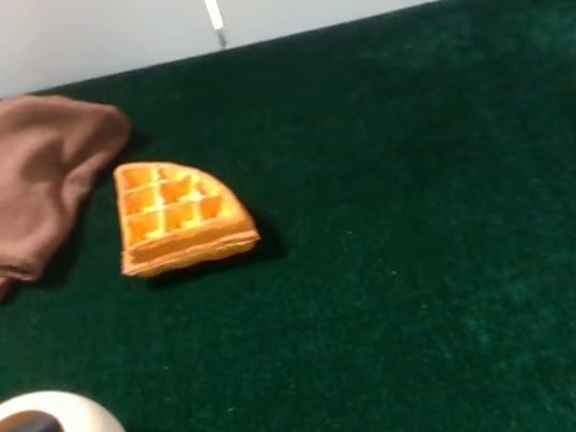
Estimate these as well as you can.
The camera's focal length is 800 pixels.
(1) Measure the width of the orange waffle wedge from the image.
Solution: The orange waffle wedge measures 3.2 inches across.
(2) how far away is the reddish-brown cloth from the camera in this shot
Solution: The distance from the camera to the reddish-brown cloth comes out to 21.2 inches.
(3) camera to the orange waffle wedge distance pls
Solution: The z-distance from the camera to the orange waffle wedge is 19.7 inches.
